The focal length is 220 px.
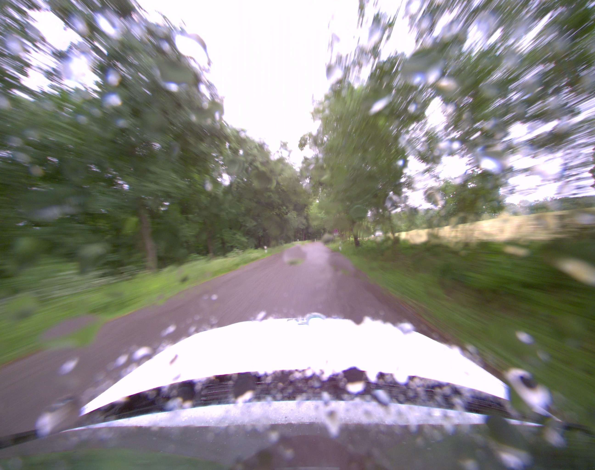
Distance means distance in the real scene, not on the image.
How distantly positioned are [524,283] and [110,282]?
9.39m

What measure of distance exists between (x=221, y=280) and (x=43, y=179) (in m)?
24.0

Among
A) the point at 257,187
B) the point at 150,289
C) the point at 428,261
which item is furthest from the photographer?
the point at 257,187

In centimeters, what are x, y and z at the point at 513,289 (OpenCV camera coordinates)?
(408, 107, 429)

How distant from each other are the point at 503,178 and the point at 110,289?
634 inches

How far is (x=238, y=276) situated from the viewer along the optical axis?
8992 mm

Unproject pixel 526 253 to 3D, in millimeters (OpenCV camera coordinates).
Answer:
(4794, 419, 4758)

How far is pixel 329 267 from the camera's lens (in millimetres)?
10294

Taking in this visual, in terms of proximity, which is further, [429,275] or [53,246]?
[53,246]

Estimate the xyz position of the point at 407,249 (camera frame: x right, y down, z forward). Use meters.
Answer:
(6.23, 0.92, 13.11)

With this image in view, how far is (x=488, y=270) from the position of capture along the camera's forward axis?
5.02m

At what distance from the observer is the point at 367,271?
31.9ft

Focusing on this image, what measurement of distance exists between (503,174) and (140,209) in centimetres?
1959

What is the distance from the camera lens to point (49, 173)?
67.6ft

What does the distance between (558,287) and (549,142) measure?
237 centimetres

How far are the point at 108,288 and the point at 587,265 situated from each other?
1210 centimetres

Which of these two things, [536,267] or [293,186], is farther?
[293,186]

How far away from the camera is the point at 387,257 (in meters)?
12.7

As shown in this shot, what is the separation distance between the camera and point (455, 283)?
20.3ft

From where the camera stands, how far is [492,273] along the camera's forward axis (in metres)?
4.82

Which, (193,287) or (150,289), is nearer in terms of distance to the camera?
(150,289)

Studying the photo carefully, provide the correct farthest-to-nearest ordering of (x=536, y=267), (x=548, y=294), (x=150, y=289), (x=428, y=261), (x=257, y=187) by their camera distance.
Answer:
(x=257, y=187)
(x=428, y=261)
(x=150, y=289)
(x=536, y=267)
(x=548, y=294)

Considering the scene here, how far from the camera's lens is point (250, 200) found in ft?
95.0
